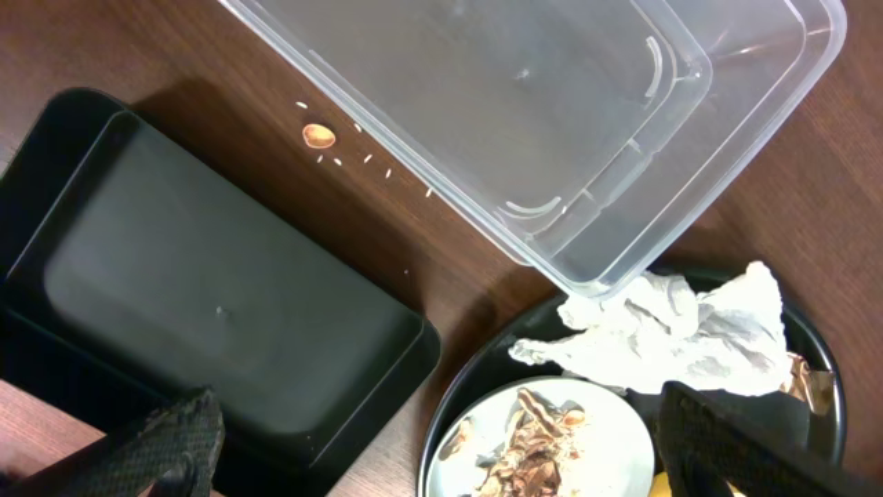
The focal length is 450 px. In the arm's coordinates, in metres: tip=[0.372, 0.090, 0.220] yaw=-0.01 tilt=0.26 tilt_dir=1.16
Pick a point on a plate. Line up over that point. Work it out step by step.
Plate: pixel (617, 460)
Going straight down, the gripper lands at: (408, 227)
Offset right in the image: about 0.170 m
Offset up in the image: about -0.193 m
Image right, in the arm's axes = (cos(yaw), sin(yaw)) = (cos(-0.01), sin(-0.01)) = (1.000, -0.010)
Image up, in the arm's axes = (-sin(yaw), cos(yaw)) = (0.010, 1.000)
Move = offset right * image right + offset up * image up = 0.170 * (1.000, -0.010) + (-0.193) * (0.010, 1.000) = (0.168, -0.195) m
Goal = tip + move = (0.372, 0.090) + (0.168, -0.195) = (0.540, -0.105) m
Distance to move = sqrt(0.168^2 + (-0.195)^2) = 0.257 m
Lined up already (within 0.02 m)? 0.257 >= 0.02, so no
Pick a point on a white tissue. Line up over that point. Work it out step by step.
White tissue: pixel (667, 333)
Going straight down, the gripper lands at: (408, 227)
Offset right in the image: about 0.182 m
Offset up in the image: about -0.071 m
Image right, in the arm's axes = (cos(yaw), sin(yaw)) = (cos(-0.01), sin(-0.01)) = (1.000, -0.010)
Image up, in the arm's axes = (-sin(yaw), cos(yaw)) = (0.010, 1.000)
Move = offset right * image right + offset up * image up = 0.182 * (1.000, -0.010) + (-0.071) * (0.010, 1.000) = (0.181, -0.073) m
Goal = tip + move = (0.372, 0.090) + (0.181, -0.073) = (0.553, 0.017) m
Distance to move = sqrt(0.181^2 + (-0.073)^2) = 0.195 m
Lined up already (within 0.02 m)? 0.195 >= 0.02, so no
